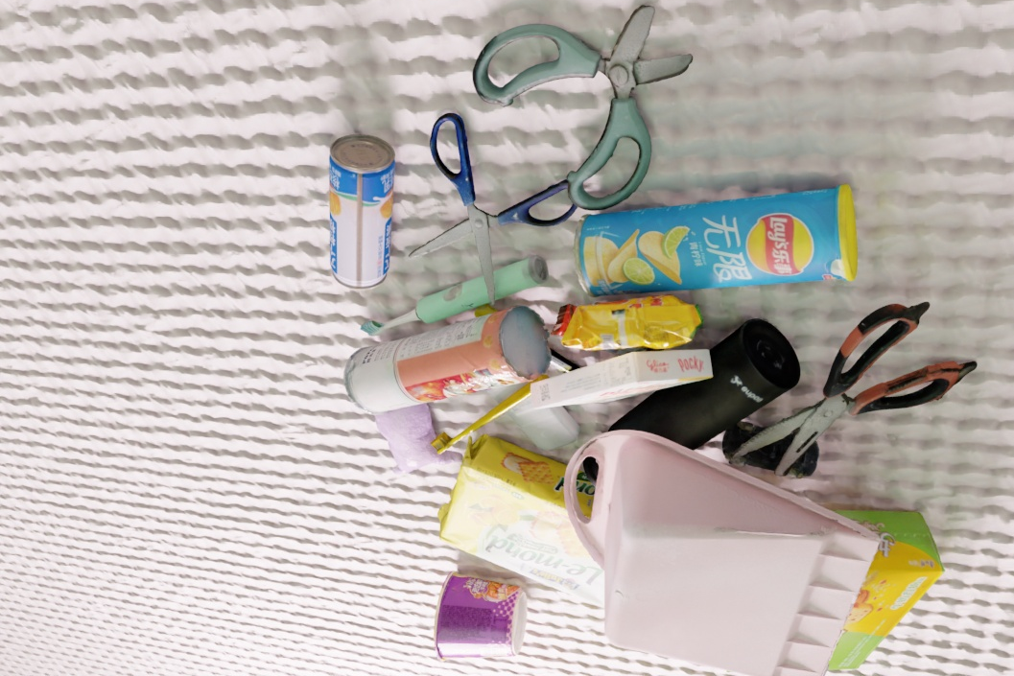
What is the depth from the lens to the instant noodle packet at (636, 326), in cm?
71.9
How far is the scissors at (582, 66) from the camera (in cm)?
66.2
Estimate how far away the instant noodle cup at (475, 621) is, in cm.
111.6
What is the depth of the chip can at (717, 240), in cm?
68.4
